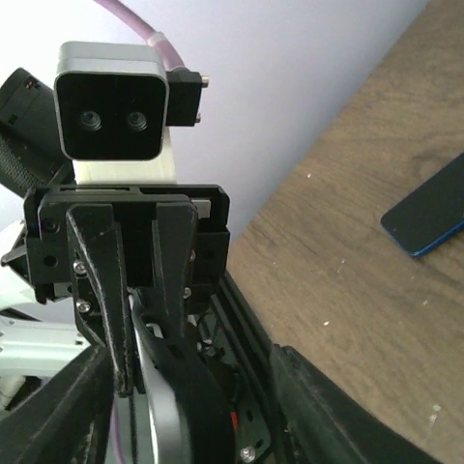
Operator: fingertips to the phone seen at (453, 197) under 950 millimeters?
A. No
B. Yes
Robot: B.
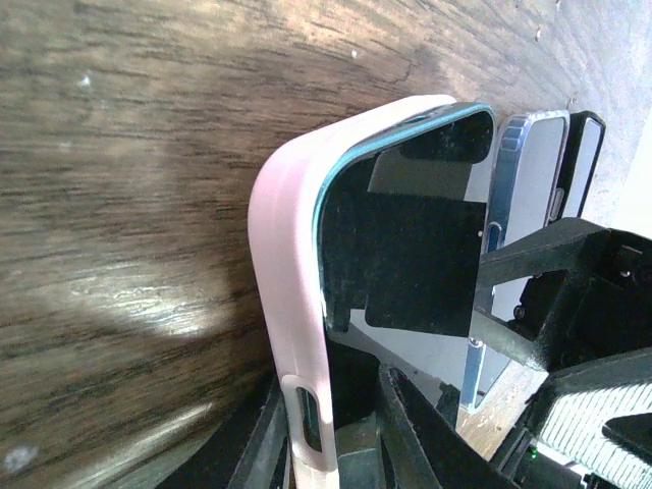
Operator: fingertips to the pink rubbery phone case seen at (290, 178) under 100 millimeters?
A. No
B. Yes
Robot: B.
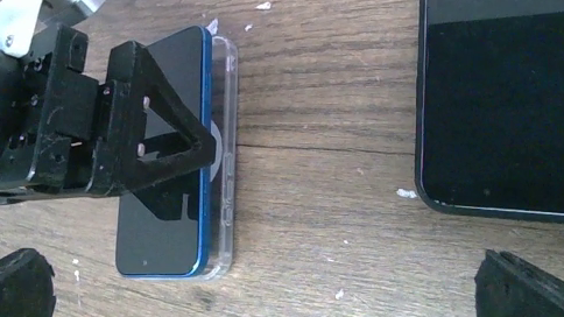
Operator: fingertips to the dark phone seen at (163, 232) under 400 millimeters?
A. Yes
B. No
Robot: A.
